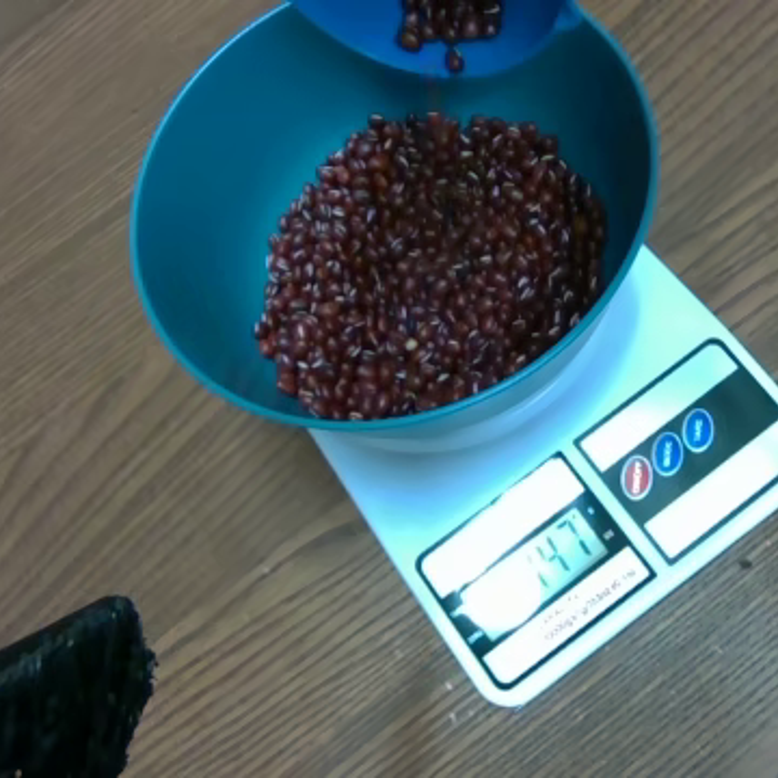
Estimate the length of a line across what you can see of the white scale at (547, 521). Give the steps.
Real span ≈ 15.2 cm
Edge pixels: (404, 578), (742, 346)
Apparent span = √((742 - 404)² + (578 - 346)²) = 410 px
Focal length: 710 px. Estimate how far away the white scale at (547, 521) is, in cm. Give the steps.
Depth = focal length × real span / apparent span = 710 × 15.2 / 410 = 26.3 cm
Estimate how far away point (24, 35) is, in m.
0.423
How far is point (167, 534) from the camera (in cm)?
29.7
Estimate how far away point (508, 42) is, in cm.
24.9
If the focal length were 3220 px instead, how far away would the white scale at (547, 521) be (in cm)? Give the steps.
Depth = focal length × real span / apparent span = 3220 × 15.2 / 410 = 119.4 cm
